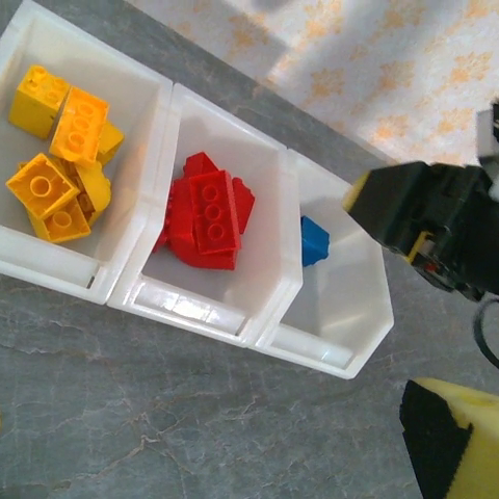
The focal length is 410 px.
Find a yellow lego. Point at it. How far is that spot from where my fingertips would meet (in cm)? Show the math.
Where the fingertips would meet: at (197, 401), depth ≈ 9.4 cm
Yellow lego: at (42, 90), depth ≈ 30.4 cm
Forward = object depth − fingertip depth = 30.4 − 9.4 = 21.0 cm
Right of the fingertips ≈ -11.3 cm
Down from the fingertips ≈ -15.4 cm
Straight-line distance = √(forward² + right² + down²) = √(21.0² + (-11.3)² + (-15.4)²) = 28.4 cm
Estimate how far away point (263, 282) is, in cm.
32.1
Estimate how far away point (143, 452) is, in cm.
27.8
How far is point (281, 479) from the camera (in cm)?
32.5
